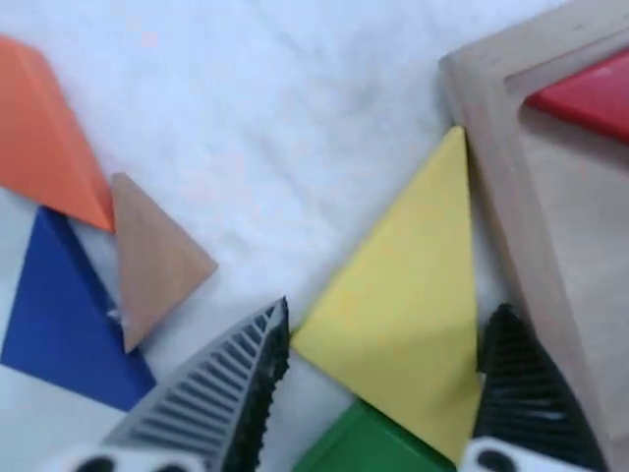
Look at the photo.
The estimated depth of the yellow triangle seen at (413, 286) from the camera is 4.6 inches.
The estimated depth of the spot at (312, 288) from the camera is 4.8 inches.
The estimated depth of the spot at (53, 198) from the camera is 4.3 inches.
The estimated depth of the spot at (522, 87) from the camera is 4.2 inches.
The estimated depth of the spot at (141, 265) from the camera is 4.5 inches.
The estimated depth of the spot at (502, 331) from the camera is 4.2 inches.
